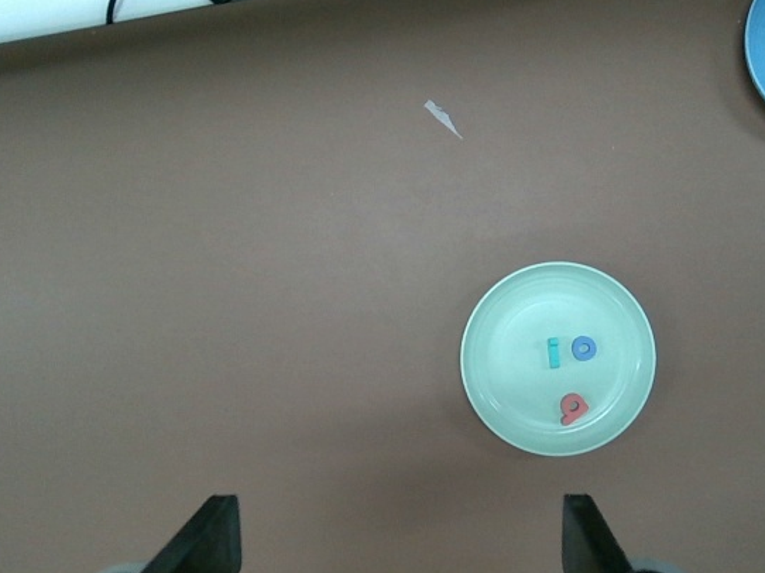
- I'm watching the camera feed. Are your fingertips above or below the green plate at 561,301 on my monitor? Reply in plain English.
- In the camera image, the fingertips are below the green plate at 561,301.
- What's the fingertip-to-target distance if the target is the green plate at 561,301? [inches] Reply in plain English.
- The gap between the jaw tips and the green plate at 561,301 is about 17.0 in.
